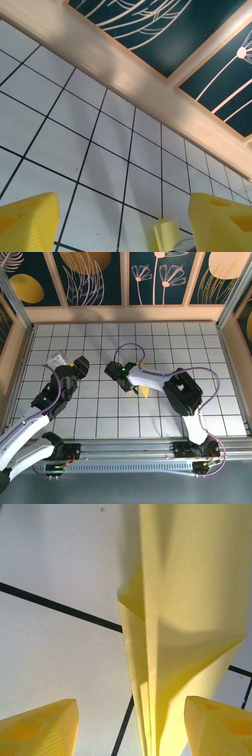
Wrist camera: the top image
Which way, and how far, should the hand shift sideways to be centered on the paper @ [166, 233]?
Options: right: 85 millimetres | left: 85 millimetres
right: 85 millimetres

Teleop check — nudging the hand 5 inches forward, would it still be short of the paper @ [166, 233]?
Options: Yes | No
Yes

